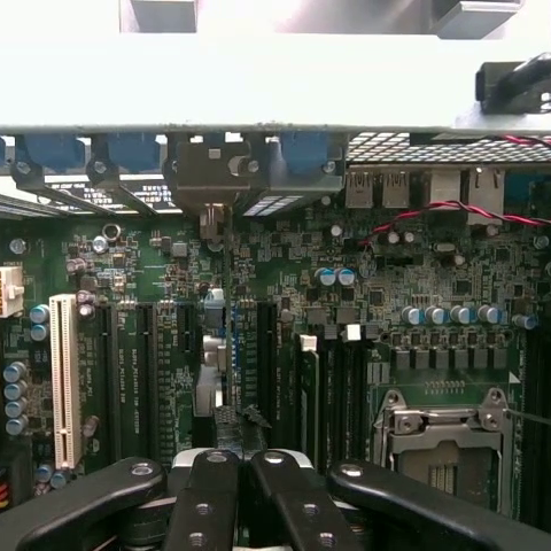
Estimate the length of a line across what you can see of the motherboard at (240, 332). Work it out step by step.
Real size ≈ 27.3 cm
Opposite edges: (6, 321), (525, 347)
Apparent size = √((525 − 6)² + (347 − 321)²) = 520 px
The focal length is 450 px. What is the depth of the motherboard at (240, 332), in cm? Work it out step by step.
Depth = focal length × real size / apparent size = 450 × 27.3 / 520 = 23.6 cm
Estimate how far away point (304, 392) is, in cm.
22.4
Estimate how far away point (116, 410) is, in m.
0.23
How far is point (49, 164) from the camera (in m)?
0.11
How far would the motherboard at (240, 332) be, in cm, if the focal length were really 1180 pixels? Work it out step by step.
Depth = focal length × real size / apparent size = 1180 × 27.3 / 520 = 62.0 cm
